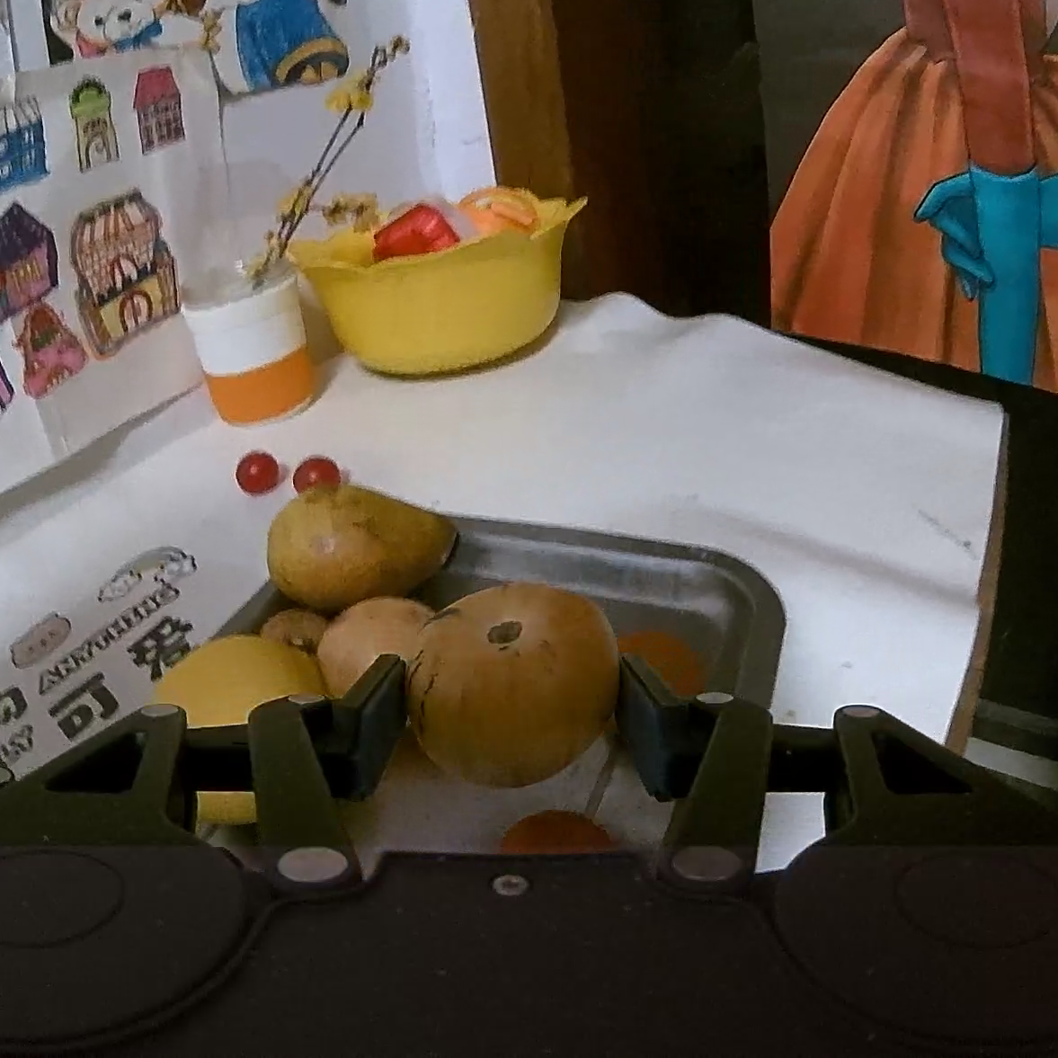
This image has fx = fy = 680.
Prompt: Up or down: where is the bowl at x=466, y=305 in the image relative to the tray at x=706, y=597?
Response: up

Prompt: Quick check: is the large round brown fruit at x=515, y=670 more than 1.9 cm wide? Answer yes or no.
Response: yes

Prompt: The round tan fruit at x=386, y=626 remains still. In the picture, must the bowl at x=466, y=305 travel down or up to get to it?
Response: down

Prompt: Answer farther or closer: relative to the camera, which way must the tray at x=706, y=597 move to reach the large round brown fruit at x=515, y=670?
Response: closer

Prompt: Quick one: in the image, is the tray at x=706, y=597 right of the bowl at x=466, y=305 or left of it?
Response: right

